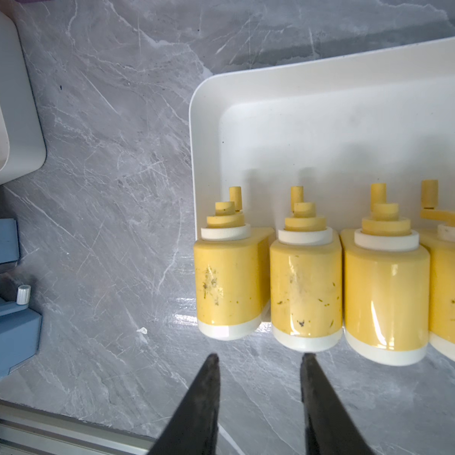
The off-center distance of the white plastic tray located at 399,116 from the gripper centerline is 11 cm to the right.
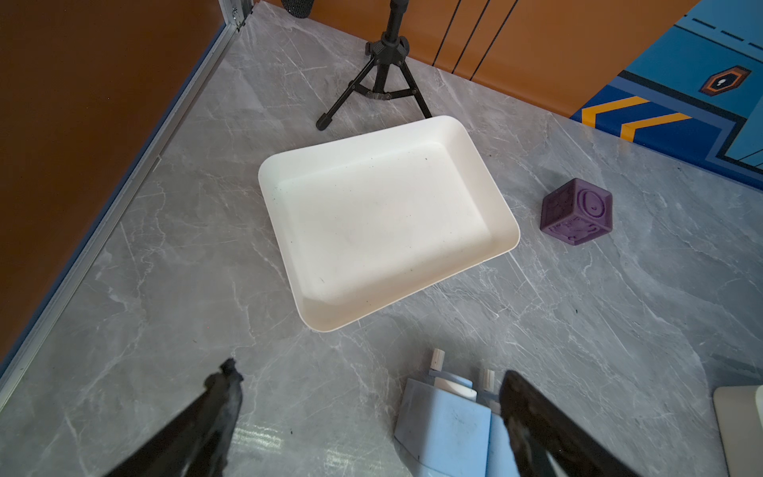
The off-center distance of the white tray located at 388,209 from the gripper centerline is 2 cm to the right.
